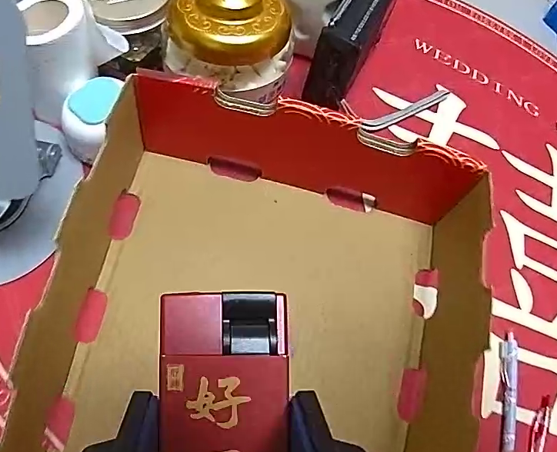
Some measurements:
Query: Range to the point at (232, 253)? Tell me briefly.
Result: About 34.6cm.
Query: Determine the distance from the point at (300, 69) to the point at (71, 267). Tell me briefly.
Result: roughly 27.8cm
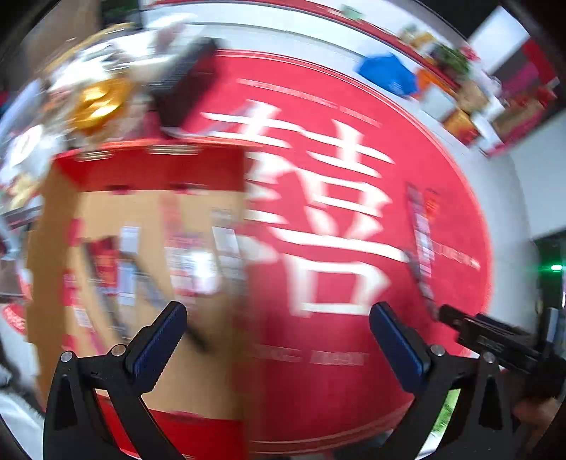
Query: Range to the point at (386, 345)? Tell me briefly.
Result: About 8.6cm.
Query: Determine the distance from the point at (431, 122) to the point at (201, 88). Tell me briefly.
Result: roughly 159.7cm
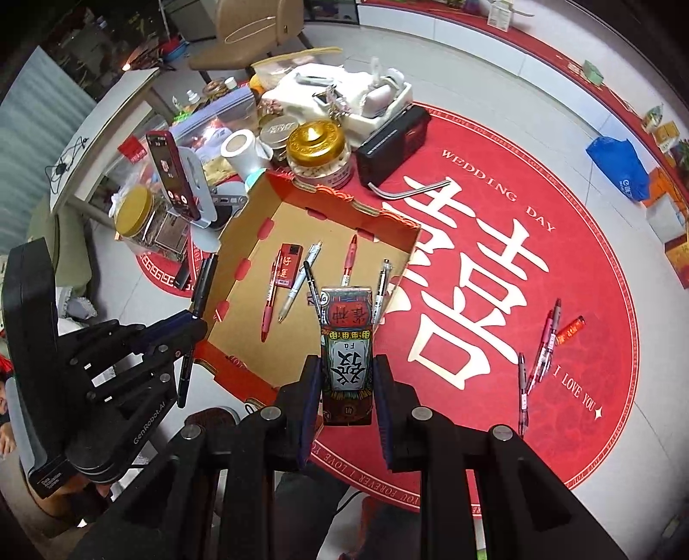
Query: Range to the point at (254, 294)? Tell me briefly.
Result: About 40.7cm.
Query: Determine the distance from the point at (225, 182) to the point at (218, 156). Tell me briefly.
Result: roughly 5.8cm
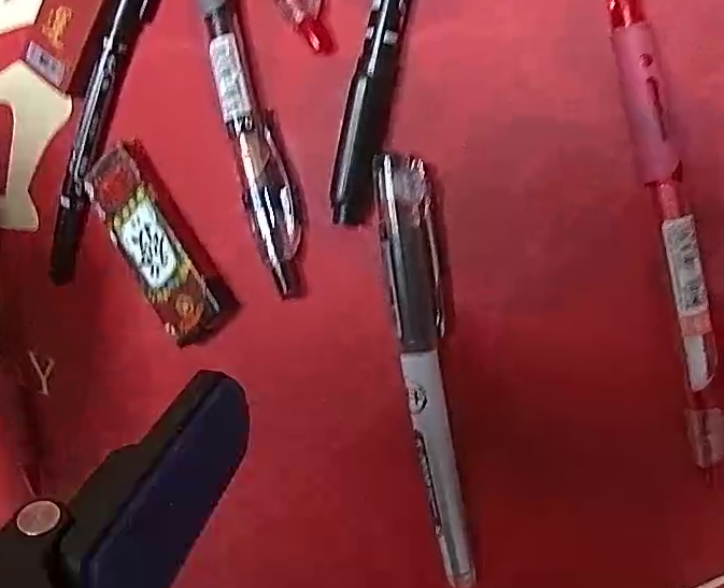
Query: Range to the point at (446, 302)? Tell me briefly.
Result: About 18.5cm.
Query: Determine the distance from the point at (246, 271) to the point at (502, 528). Tell me briefly.
Result: roughly 11.1cm
